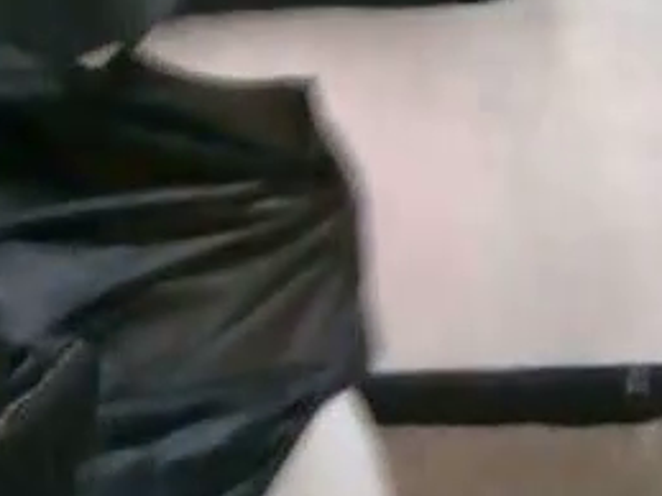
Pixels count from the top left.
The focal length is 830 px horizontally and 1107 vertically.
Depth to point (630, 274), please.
58.2 centimetres
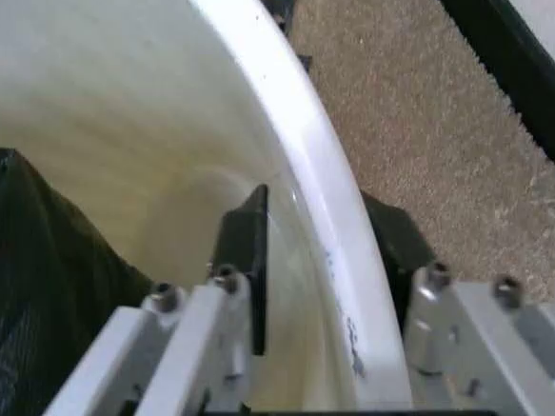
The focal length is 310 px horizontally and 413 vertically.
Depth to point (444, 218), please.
31.7 centimetres
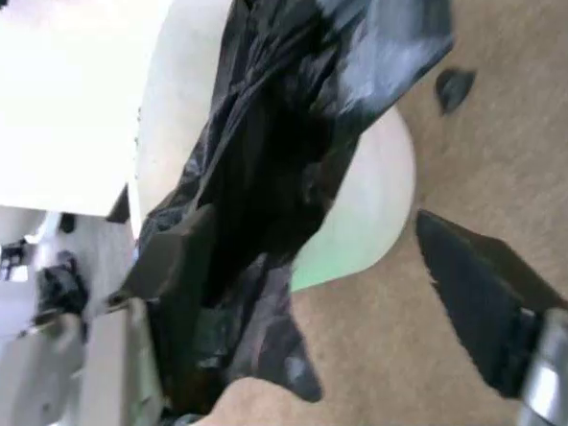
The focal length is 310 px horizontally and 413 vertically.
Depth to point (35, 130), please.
60.5 centimetres
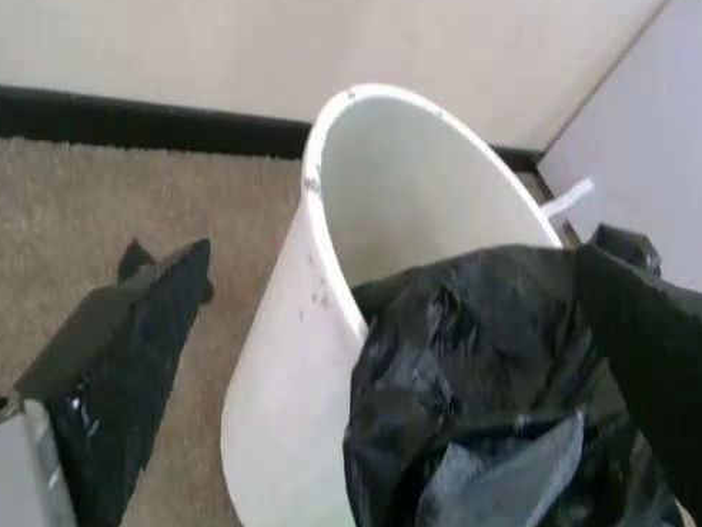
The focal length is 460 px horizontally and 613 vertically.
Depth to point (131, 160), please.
56.5 centimetres
